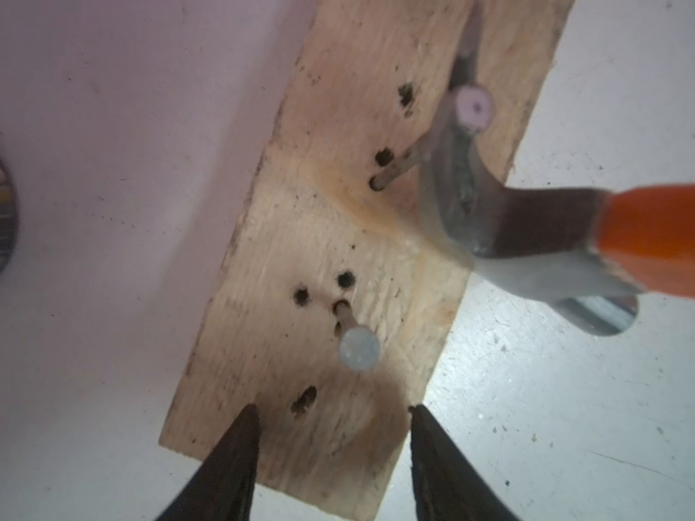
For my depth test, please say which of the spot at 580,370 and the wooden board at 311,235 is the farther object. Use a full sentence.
Between the spot at 580,370 and the wooden board at 311,235, the greater distance from the camera belongs to the spot at 580,370.

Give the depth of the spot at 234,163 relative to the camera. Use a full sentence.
In camera coordinates, the spot at 234,163 has a depth of 128 millimeters.

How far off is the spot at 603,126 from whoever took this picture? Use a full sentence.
The depth of the spot at 603,126 is 142 millimeters.

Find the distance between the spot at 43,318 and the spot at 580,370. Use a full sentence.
A string stretched from the spot at 43,318 to the spot at 580,370 would measure 253 millimeters.

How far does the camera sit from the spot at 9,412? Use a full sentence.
Looking through the camera, the spot at 9,412 is about 126 millimeters away.

